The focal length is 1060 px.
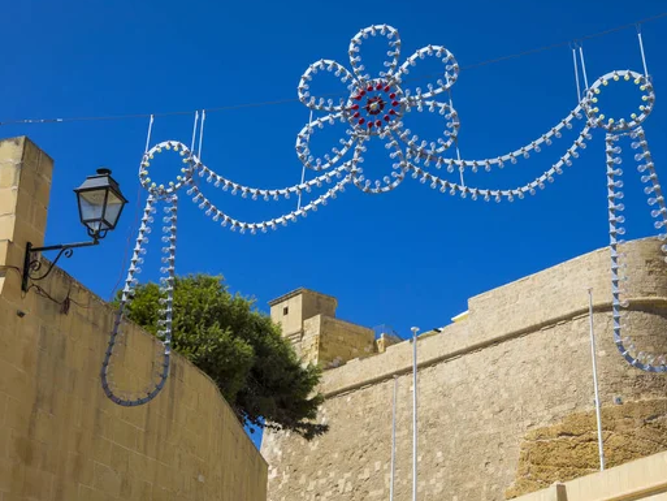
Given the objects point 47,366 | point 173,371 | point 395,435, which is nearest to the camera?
point 47,366

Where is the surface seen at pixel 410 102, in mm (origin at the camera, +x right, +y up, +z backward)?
(592, 1144, -8198)

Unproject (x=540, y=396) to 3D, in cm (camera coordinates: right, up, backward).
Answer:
(405, -285, -2077)

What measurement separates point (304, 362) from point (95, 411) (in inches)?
734

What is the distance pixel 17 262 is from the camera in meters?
8.18

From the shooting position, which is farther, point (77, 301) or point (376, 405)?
point (376, 405)

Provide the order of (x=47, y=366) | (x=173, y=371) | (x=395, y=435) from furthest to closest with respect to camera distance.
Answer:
(x=395, y=435) > (x=173, y=371) > (x=47, y=366)

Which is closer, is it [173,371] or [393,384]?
[173,371]

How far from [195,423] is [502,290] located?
41.8 ft

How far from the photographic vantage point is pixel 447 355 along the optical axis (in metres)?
23.4

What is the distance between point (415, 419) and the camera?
68.7ft

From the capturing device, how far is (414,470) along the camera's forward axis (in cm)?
2044

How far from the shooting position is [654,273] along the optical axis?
20.6 m

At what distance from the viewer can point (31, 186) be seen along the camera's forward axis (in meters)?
8.54

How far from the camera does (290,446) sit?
86.7 feet

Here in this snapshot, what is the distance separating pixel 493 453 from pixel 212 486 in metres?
10.7

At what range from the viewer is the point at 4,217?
8.26 m

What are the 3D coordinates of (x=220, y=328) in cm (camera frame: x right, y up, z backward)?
(-193, -133, -1820)

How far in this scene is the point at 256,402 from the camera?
18.5 metres

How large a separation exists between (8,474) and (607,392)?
46.7 ft

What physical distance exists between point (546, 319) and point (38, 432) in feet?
48.3

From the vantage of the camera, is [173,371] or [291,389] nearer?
[173,371]

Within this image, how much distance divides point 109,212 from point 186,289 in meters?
11.4
